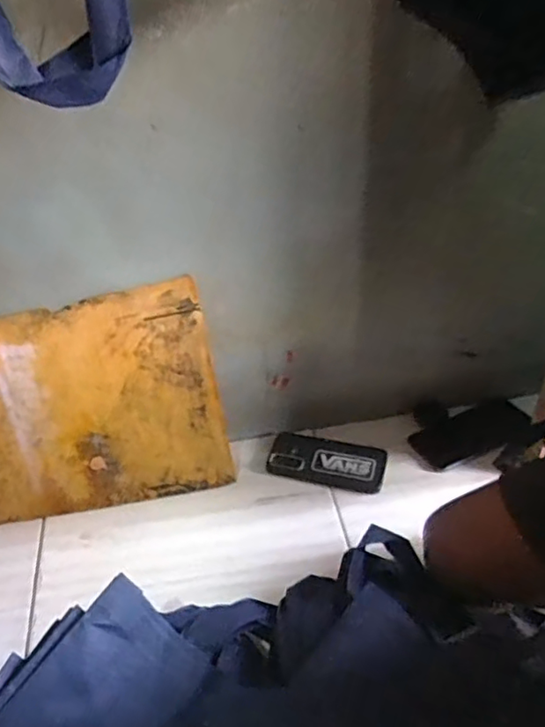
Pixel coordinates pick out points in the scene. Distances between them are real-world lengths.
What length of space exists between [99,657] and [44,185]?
476mm

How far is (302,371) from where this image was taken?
32.92 inches

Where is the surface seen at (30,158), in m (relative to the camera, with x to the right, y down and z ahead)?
(-0.254, -0.205, 0.609)

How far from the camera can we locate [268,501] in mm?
803

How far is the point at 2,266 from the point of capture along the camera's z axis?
0.659 m

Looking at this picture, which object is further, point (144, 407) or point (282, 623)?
point (144, 407)

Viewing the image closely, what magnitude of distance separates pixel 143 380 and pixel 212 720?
409 mm

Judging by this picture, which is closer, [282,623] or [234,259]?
[282,623]

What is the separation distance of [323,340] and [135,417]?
274 millimetres

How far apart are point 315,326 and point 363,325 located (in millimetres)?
68

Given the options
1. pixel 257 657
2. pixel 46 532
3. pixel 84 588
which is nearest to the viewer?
pixel 257 657

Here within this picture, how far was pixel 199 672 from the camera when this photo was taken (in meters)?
0.516

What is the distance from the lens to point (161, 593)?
0.691 metres

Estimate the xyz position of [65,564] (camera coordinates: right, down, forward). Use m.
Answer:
(-0.278, 0.267, 0.731)

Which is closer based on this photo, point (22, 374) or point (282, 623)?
point (282, 623)

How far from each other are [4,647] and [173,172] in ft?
1.897

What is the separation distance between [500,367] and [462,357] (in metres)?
0.061

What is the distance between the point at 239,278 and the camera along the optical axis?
75.2cm

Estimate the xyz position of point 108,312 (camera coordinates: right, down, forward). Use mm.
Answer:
(-205, -57, 711)

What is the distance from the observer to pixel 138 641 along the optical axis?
51.2 centimetres

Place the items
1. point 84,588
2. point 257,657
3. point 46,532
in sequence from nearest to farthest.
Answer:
point 257,657
point 84,588
point 46,532

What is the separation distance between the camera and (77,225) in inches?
26.02

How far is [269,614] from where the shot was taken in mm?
596
